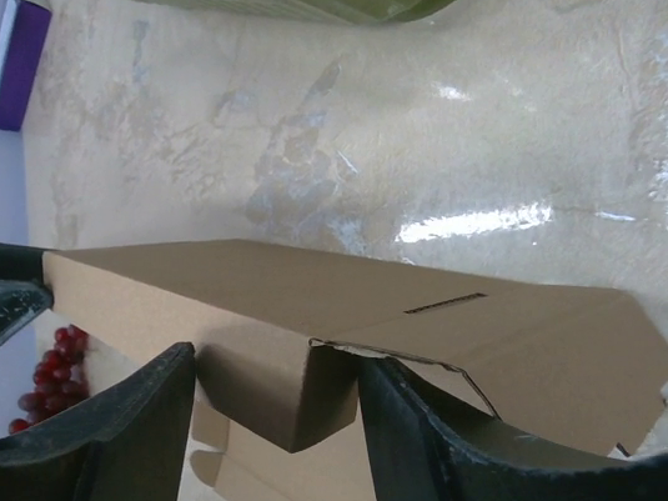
### Give me the fingertip distance to the box at pixel [566, 361]. Give it in inches. Digits only.
3.2

